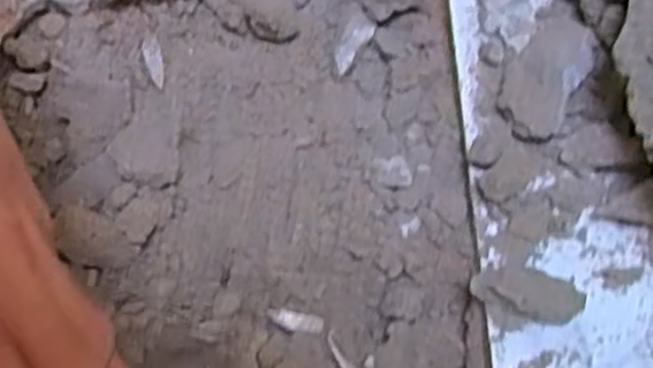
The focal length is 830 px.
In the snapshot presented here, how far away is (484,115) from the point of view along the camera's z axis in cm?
45.3

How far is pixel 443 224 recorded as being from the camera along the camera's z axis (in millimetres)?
456

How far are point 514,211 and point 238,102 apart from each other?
17.1 cm

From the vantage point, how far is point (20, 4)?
0.465m

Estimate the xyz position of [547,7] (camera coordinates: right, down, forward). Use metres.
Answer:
(0.125, -0.100, 0.469)

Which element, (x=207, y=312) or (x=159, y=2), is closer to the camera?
(x=207, y=312)

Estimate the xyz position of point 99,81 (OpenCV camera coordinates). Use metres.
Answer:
(-0.128, -0.058, 0.464)

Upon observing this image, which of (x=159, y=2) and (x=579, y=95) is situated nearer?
(x=579, y=95)

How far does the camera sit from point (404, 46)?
0.491 meters

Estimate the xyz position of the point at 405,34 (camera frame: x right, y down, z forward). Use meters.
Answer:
(0.047, -0.089, 0.494)

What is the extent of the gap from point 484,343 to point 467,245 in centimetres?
5.3

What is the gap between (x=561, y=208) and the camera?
441 mm

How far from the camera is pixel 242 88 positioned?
1.605 ft

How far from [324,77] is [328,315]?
141 millimetres

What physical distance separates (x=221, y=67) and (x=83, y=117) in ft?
0.281

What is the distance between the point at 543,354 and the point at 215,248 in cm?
17.8

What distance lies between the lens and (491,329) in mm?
427

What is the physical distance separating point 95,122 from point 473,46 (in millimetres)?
215

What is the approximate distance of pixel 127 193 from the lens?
43.4 centimetres

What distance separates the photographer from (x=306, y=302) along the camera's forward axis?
1.502ft

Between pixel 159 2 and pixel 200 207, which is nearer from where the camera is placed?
pixel 200 207
